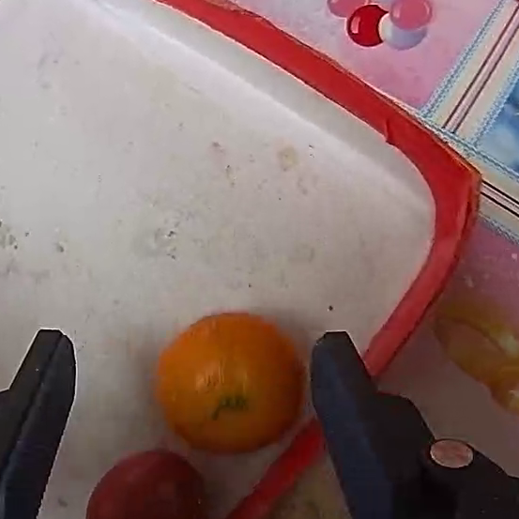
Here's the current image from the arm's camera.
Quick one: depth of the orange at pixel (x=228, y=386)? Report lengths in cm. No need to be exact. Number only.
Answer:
13
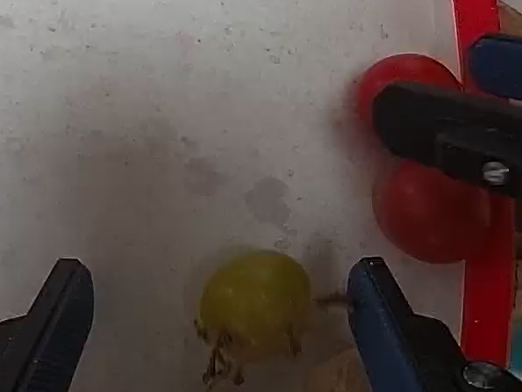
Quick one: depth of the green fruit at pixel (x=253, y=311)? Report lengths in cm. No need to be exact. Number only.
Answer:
12
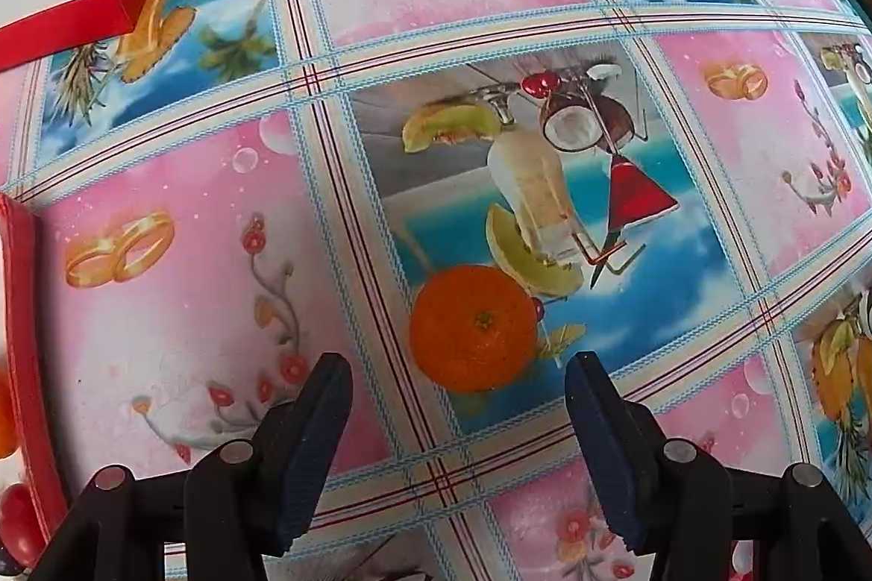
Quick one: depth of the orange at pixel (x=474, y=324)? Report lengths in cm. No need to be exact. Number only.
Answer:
12
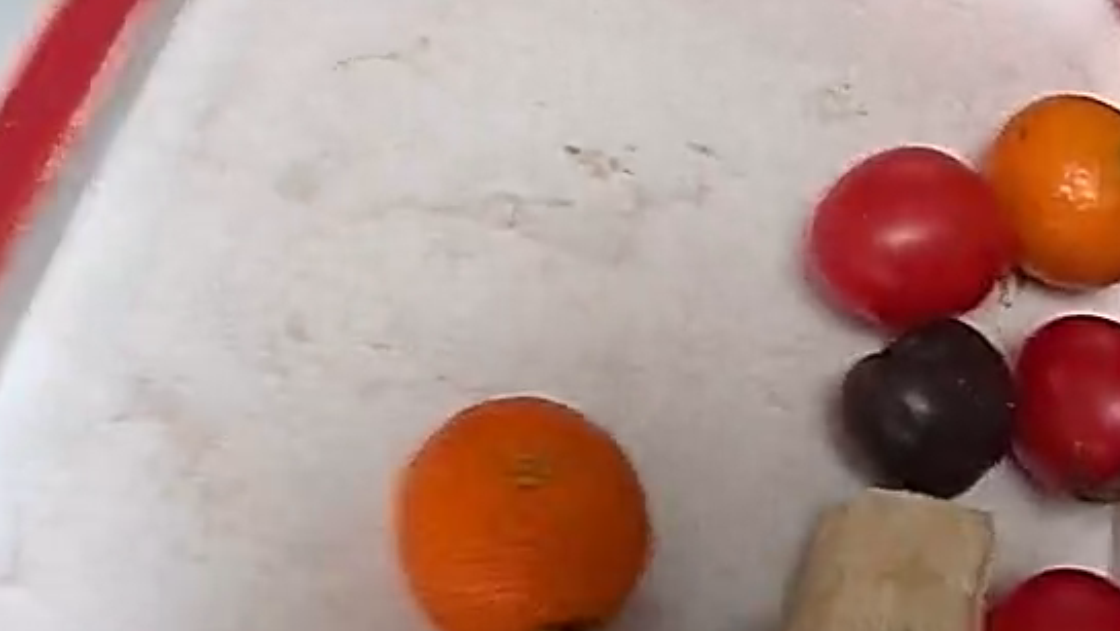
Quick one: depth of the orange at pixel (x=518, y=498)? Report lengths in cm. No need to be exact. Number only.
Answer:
17
